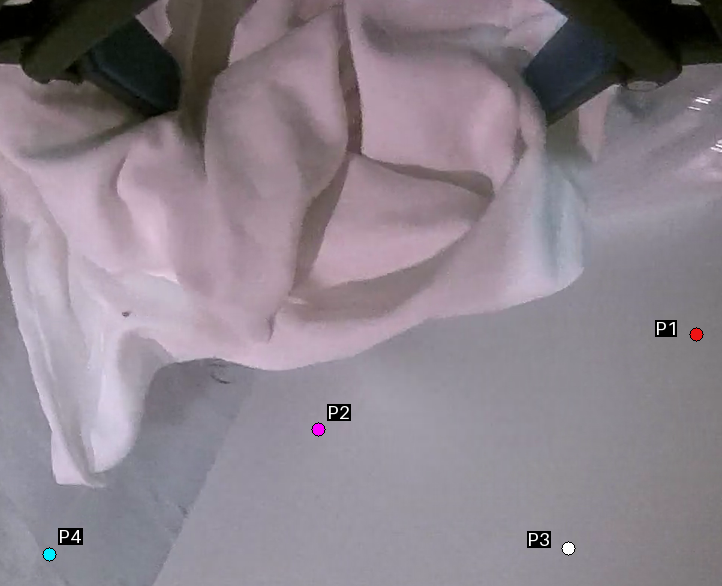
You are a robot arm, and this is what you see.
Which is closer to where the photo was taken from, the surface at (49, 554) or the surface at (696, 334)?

the surface at (696, 334)

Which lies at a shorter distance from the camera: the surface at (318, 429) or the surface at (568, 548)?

the surface at (568, 548)

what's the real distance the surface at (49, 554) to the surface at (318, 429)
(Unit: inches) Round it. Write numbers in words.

eight inches

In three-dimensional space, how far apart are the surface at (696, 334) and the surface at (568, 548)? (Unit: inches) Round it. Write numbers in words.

four inches

